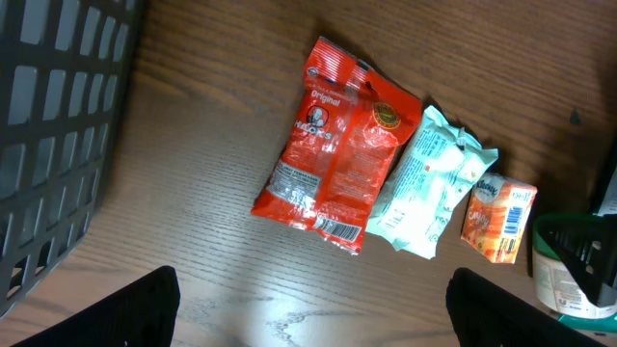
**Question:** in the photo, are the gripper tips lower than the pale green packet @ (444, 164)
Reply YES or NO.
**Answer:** YES

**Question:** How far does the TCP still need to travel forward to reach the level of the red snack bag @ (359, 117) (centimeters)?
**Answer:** approximately 18.3 centimeters

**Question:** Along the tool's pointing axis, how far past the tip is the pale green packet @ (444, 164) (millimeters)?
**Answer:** approximately 188 millimeters

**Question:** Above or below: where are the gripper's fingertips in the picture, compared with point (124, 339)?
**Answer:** above

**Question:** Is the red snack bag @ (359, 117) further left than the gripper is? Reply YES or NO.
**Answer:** NO

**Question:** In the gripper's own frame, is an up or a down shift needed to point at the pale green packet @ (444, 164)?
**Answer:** down

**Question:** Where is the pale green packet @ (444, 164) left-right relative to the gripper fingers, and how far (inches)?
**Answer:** 4.8 inches to the right

